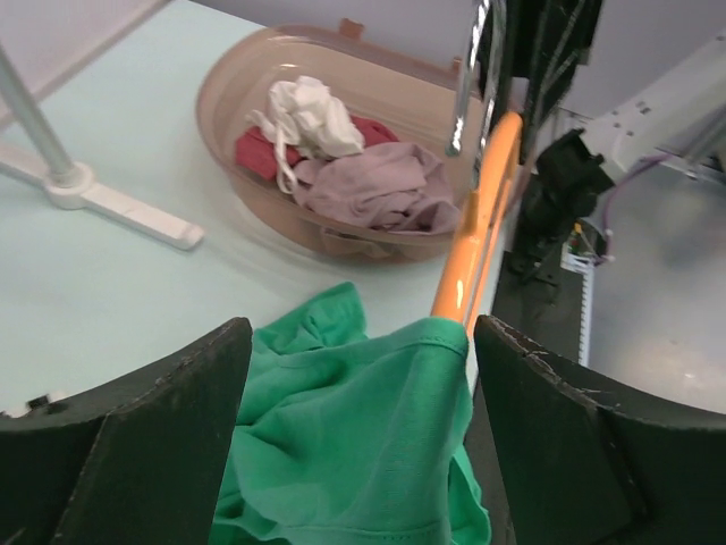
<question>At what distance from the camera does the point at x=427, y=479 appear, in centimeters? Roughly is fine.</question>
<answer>13 centimeters.</answer>
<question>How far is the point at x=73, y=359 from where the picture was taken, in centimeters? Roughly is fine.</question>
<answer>46 centimeters.</answer>
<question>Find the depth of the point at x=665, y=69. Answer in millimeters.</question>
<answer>711 millimeters.</answer>
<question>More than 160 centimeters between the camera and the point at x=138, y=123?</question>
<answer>Nope.</answer>
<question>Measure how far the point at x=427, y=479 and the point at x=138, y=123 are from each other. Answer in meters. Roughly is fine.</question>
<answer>0.69 meters.</answer>
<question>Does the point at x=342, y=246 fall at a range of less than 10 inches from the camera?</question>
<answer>Nope.</answer>
